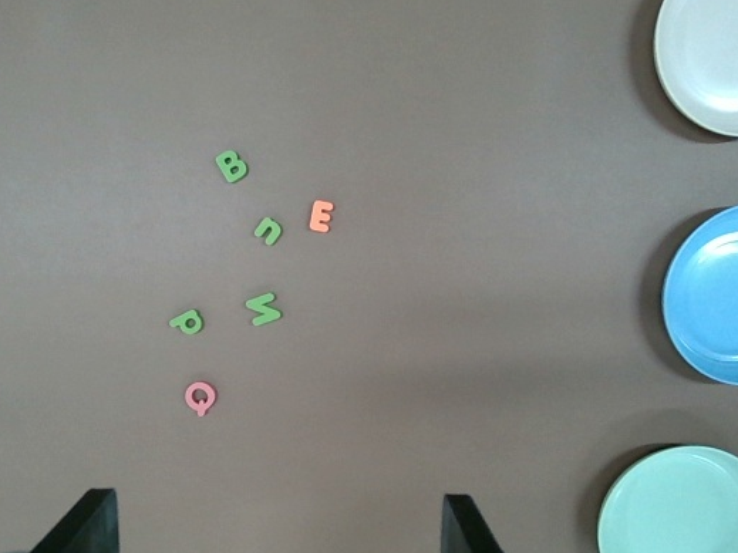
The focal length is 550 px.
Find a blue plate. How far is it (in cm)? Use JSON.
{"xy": [714, 294], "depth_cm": 60.6}
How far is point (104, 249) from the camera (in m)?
0.60
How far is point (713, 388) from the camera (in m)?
0.62
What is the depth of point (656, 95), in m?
0.59
